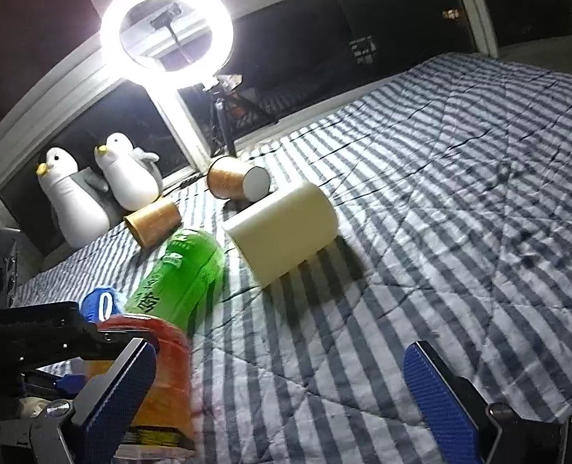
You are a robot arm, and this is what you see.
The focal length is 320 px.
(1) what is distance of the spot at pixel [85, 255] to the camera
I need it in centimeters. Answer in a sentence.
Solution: The z-distance from the camera to the spot at pixel [85, 255] is 66.6 centimeters.
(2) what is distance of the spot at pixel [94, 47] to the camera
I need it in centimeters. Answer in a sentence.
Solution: The z-distance from the camera to the spot at pixel [94, 47] is 57.4 centimeters.
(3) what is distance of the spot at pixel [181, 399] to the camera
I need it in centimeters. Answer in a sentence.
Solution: The z-distance from the camera to the spot at pixel [181, 399] is 19.2 centimeters.
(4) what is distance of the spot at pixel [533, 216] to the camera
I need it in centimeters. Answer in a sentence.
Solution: The z-distance from the camera to the spot at pixel [533, 216] is 23.4 centimeters.
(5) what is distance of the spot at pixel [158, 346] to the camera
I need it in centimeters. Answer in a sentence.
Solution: The z-distance from the camera to the spot at pixel [158, 346] is 20.1 centimeters.
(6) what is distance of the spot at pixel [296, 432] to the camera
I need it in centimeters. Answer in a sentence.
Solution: The z-distance from the camera to the spot at pixel [296, 432] is 18.3 centimeters.
